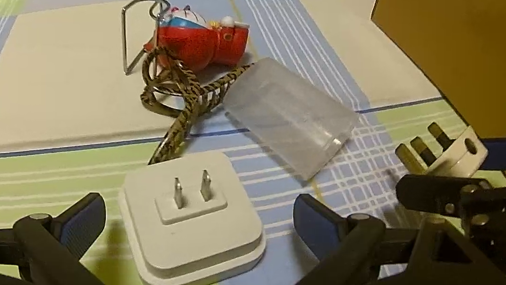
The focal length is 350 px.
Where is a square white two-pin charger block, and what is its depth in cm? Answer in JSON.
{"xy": [203, 241], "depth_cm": 14.5}
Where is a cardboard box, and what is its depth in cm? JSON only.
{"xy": [490, 29], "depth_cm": 19.7}
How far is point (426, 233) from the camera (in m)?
0.077
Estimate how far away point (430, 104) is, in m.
0.256
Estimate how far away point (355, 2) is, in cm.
36.5
